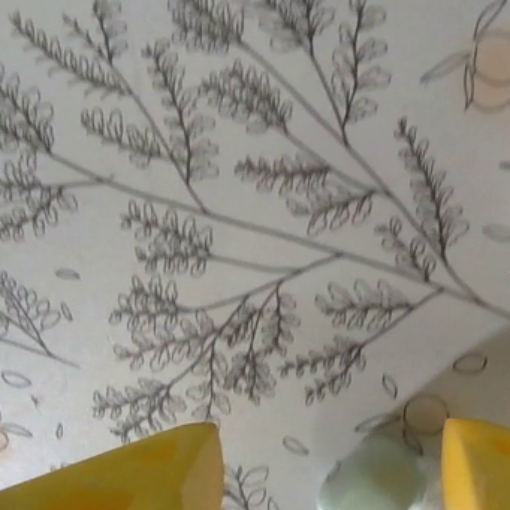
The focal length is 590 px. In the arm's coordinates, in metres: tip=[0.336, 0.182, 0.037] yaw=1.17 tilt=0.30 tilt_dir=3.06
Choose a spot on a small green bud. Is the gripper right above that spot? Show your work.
Small green bud: pixel (370, 494)
Where the gripper would land: (343, 385)
Gap right in the image ~ 0.005 m
Gap up in the image ~ -0.020 m
Image right, in the arm's axes = (cos(yaw), sin(yaw)) = (cos(1.17), sin(1.17)) = (0.390, 0.921)
Image up, in the arm's axes = (-sin(yaw), cos(yaw)) = (-0.921, 0.390)
Move = gap right * image right + gap up * image up = 0.005 * (0.390, 0.921) + (-0.020) * (-0.921, 0.390) = (0.020, -0.003) m
Target = tip + move = (0.336, 0.182) + (0.020, -0.003) = (0.356, 0.179) m
Length of the move = sqrt(0.020**2 + (-0.003)**2) = 0.02022 m
Lined up (within 0.02 m)? 0.02022 >= 0.02, so no
